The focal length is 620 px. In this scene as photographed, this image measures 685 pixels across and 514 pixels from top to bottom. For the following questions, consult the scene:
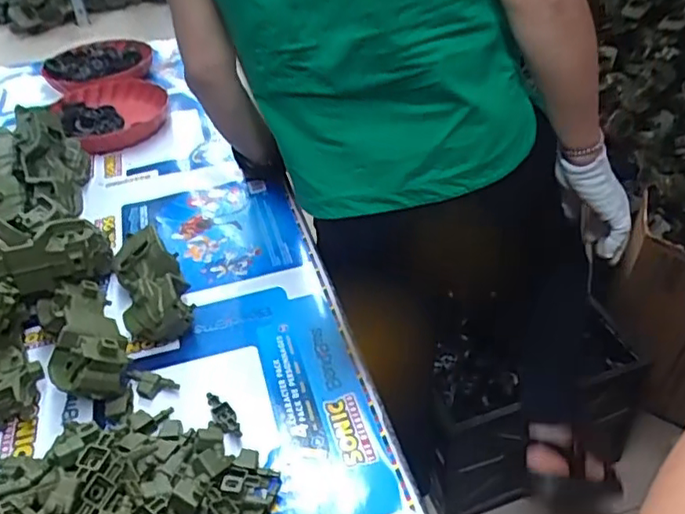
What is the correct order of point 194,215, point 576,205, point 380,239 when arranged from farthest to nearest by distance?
point 380,239 > point 194,215 > point 576,205

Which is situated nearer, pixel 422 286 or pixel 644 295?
pixel 644 295

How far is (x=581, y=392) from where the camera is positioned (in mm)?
1202

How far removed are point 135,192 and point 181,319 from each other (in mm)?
393

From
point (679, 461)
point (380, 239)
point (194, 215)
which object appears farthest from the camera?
point (380, 239)

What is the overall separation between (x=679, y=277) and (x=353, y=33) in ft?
3.039

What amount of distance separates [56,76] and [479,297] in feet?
3.390

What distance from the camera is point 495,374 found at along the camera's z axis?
124.3 cm

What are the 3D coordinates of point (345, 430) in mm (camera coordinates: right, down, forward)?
(3, 184, 662)

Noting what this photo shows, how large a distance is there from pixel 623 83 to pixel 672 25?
20.0 cm

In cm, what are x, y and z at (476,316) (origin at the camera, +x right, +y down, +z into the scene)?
(30.4, 13.7, 142.2)

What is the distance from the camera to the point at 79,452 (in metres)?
0.570

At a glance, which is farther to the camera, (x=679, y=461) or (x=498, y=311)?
(x=498, y=311)

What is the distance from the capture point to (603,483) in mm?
990

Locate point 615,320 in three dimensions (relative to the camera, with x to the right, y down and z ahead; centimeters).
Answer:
(54.7, 12.6, 125.0)

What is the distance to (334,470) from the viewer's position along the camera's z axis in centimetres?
63.4

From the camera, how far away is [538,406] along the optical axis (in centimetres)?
120.4

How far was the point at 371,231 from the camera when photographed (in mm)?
1182

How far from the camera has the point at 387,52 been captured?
63.9 centimetres

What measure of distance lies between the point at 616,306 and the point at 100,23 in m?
1.470

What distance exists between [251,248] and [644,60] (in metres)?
1.396

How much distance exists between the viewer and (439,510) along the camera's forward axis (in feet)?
4.320

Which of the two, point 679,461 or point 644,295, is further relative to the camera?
point 644,295
